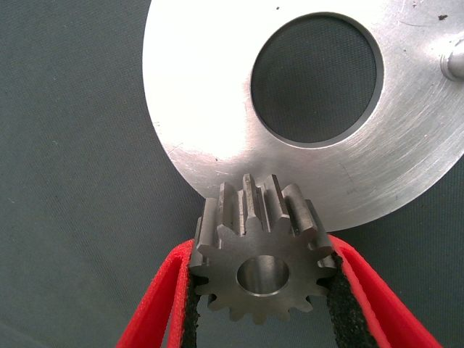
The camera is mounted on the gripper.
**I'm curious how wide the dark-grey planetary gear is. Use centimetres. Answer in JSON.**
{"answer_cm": 3.9}

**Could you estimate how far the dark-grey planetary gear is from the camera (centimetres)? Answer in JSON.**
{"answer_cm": 7.6}

